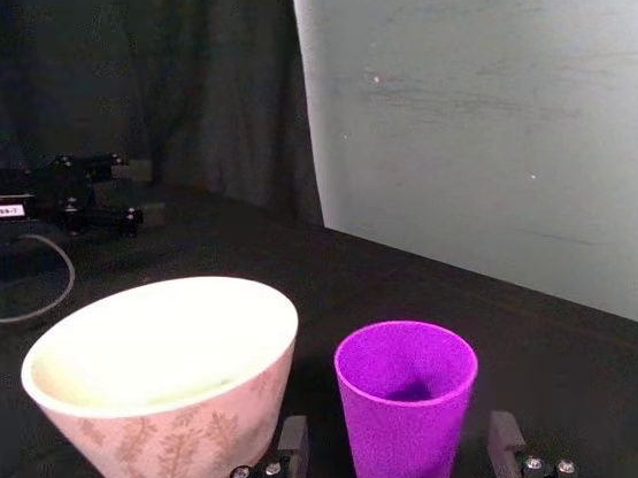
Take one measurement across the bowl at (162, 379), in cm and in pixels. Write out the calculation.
True size ~ 12.8 cm
Edge pixels: (84, 454), (275, 291)
Apparent size = sqrt((275 - 84)**2 + (454 - 291)**2) = 251 px
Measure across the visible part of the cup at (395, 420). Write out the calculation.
True size ~ 5.1 cm
Edge pixels: (345, 420), (462, 420)
Apparent size = 462 - 345 = 117 px
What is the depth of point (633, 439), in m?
0.272
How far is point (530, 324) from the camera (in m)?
0.385
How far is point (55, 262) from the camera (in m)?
0.518
